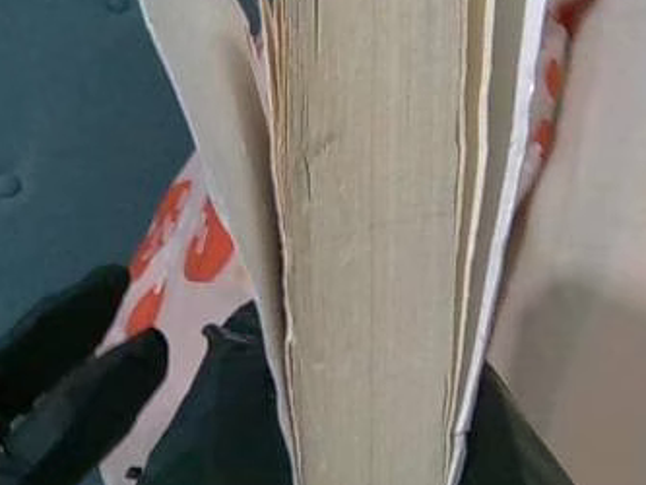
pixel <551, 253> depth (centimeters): 37.6
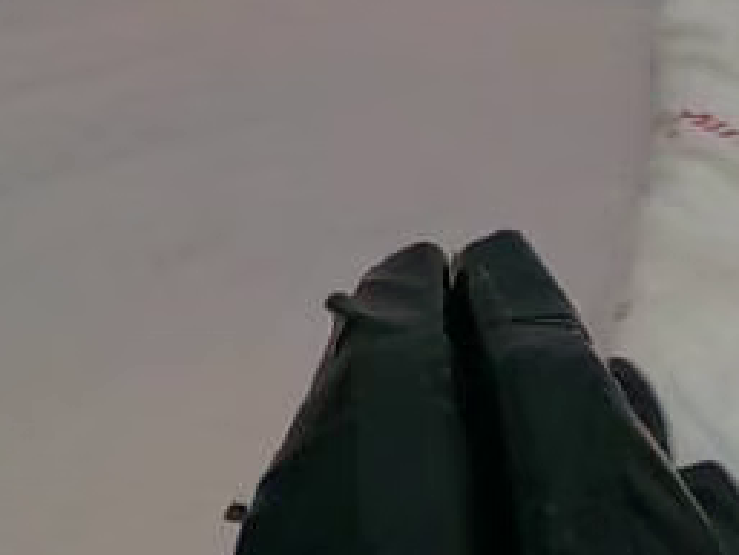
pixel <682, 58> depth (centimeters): 74.4
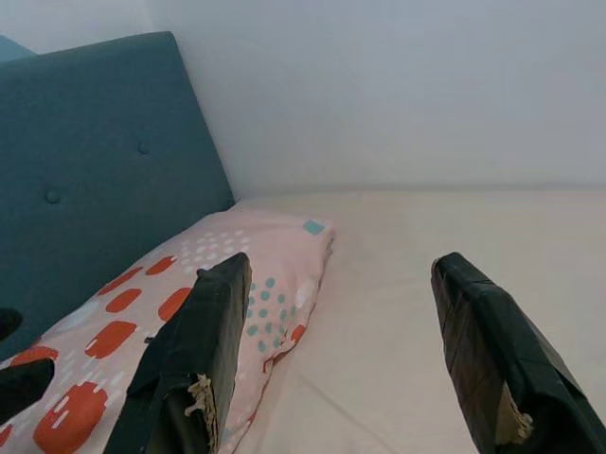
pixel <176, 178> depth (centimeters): 87.1
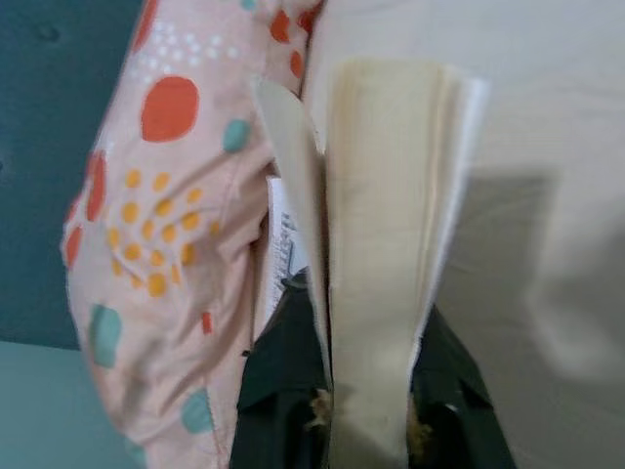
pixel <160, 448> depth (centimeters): 28.1
